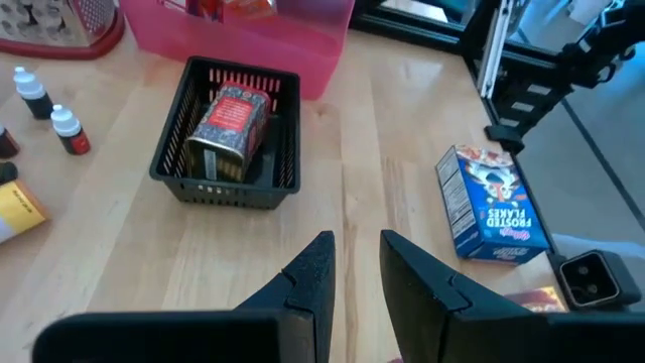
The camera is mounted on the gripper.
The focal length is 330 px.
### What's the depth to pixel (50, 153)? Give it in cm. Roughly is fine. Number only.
28

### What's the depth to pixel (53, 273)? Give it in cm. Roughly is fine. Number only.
23

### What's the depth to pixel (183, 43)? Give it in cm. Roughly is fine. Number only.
37

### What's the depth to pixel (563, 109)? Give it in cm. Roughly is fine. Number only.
226

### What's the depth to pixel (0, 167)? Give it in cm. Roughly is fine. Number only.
25

